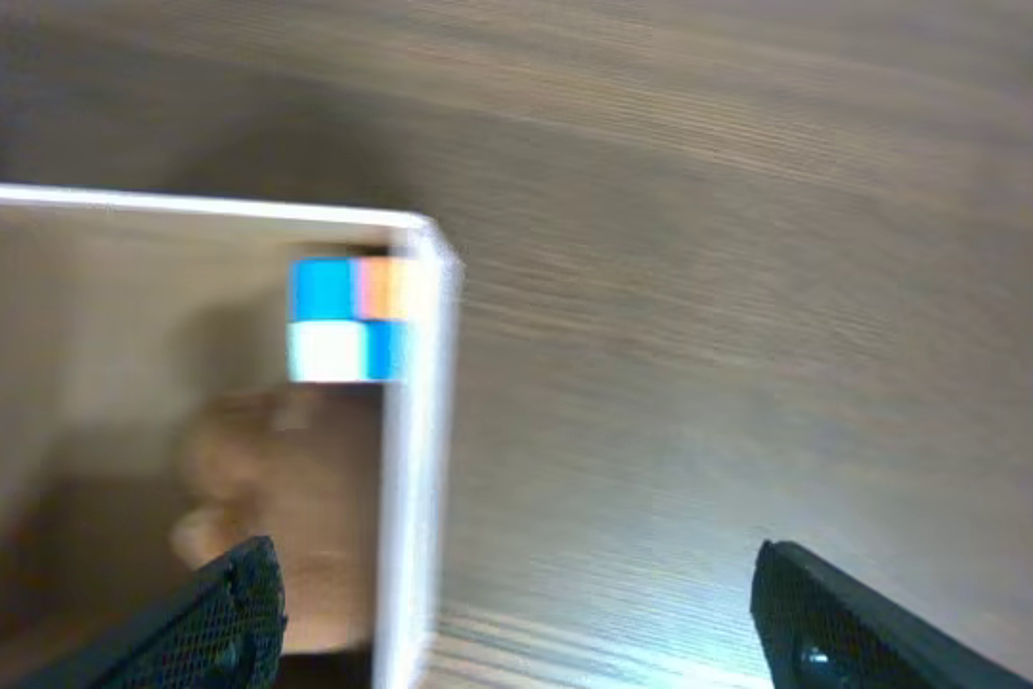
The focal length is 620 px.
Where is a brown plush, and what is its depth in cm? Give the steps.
Location: (282, 462)
Opposite edges: (188, 515), (376, 520)
Size in the image = √((376 − 188)² + (520 − 515)²) = 188 px
True size ≈ 7.0 cm
Distance from the camera = focal length × true size / size in the image = 620 × 7.0 / 188 = 23.1 cm
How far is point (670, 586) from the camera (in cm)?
30.4
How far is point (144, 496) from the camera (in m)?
0.30
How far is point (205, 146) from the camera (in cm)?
30.5
